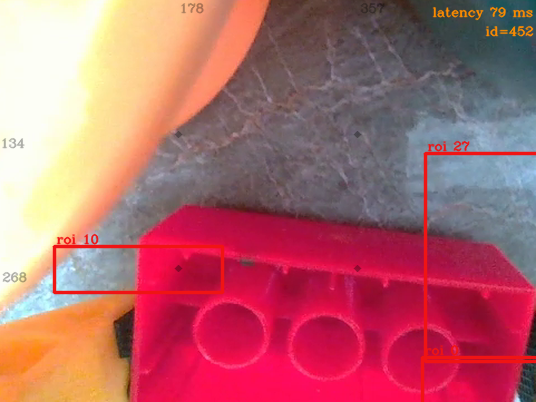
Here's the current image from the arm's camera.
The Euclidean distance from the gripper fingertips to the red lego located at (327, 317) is 0.02 m.
